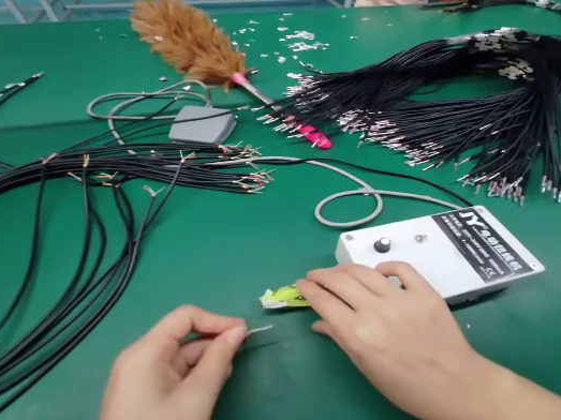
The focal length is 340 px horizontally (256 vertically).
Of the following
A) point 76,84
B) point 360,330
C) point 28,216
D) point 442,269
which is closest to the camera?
point 360,330

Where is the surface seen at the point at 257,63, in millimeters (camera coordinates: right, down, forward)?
(-51, -402, 637)

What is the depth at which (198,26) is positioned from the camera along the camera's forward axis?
0.586 m

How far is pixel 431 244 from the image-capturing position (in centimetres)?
31.6

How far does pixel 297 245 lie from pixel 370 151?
19.8 centimetres

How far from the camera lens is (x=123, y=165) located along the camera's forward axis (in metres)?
0.439

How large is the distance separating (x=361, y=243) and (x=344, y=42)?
69.7cm

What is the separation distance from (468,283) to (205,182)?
30.8 centimetres

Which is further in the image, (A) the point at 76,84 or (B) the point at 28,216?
(A) the point at 76,84

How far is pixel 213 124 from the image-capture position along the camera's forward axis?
472mm

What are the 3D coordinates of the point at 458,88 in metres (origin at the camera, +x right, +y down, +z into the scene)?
(0.344, -0.307, 0.573)

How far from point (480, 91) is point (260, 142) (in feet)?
1.507

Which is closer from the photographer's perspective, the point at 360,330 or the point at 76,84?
the point at 360,330

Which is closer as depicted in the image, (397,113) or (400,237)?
(400,237)

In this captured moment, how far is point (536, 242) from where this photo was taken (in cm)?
38.4

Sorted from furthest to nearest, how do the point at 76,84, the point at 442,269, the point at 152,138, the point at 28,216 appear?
the point at 76,84 → the point at 152,138 → the point at 28,216 → the point at 442,269

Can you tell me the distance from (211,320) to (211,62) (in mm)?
540

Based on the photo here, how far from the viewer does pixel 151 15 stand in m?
0.647

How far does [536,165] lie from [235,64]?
526 mm

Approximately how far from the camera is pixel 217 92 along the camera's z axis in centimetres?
56.2

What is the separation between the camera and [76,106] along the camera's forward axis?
542mm

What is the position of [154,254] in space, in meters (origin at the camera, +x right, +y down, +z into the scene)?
(-0.165, 0.071, 0.497)

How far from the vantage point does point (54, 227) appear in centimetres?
40.2
